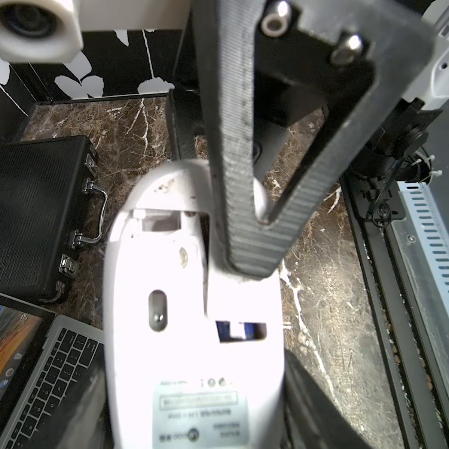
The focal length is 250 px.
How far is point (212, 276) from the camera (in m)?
0.08
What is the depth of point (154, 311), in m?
0.08
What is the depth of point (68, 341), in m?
0.38
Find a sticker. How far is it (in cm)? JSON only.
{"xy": [200, 407], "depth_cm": 7.4}
